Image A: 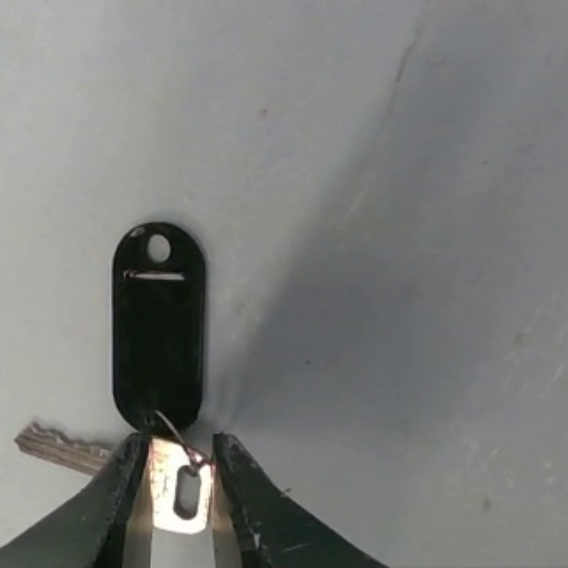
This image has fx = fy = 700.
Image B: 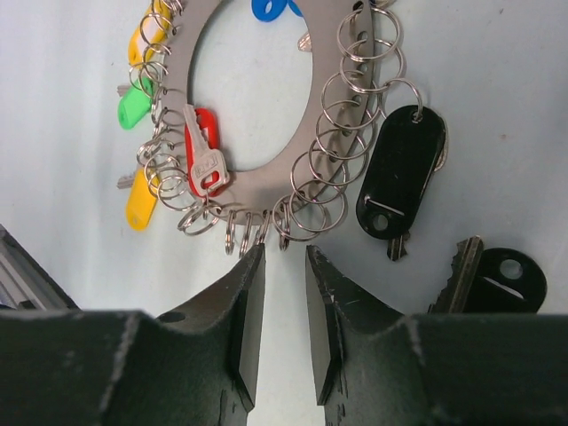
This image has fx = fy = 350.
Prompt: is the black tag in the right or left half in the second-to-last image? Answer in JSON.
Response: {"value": "left"}

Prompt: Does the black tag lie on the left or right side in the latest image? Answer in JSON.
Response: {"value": "right"}

